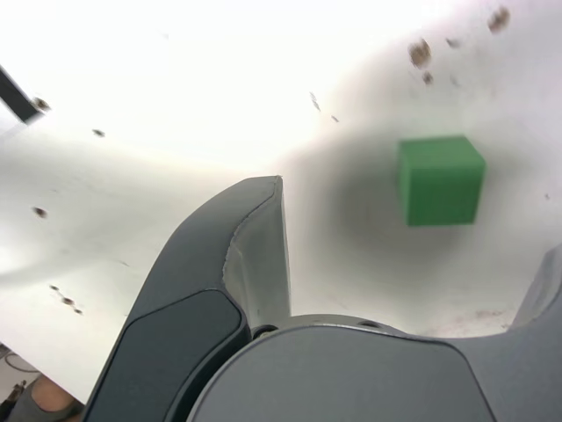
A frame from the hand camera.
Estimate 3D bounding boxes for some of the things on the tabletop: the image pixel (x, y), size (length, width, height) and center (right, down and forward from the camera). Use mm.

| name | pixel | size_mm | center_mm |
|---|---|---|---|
| green cube | [441, 179] | [42, 39, 39] | [93, -20, 210] |

